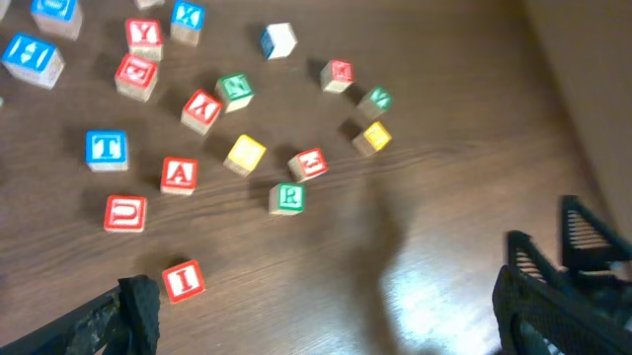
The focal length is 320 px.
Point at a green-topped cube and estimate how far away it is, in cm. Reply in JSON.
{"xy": [233, 88], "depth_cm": 35.8}
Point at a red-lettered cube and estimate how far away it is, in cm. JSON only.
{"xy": [183, 277], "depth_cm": 29.5}
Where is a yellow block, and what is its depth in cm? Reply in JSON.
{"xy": [247, 152], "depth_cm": 35.2}
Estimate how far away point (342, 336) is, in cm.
38.1
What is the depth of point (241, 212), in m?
0.363
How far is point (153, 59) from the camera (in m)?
0.353
